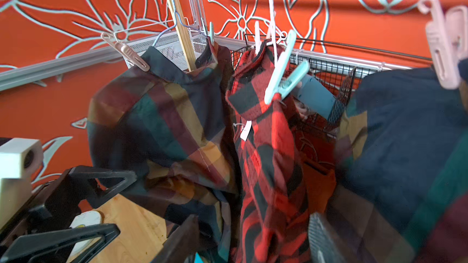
In gripper coordinates, the offset from the fingertips to the pink clothespin seen at 449,28 is 15.3 centimeters right, 8.3 centimeters up and 9.9 centimeters forward.
In gripper coordinates, the offset from the fingertips to the red-and-black checked shirt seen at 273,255 is 1.4 centimeters right, 8.3 centimeters down and 3.1 centimeters forward.
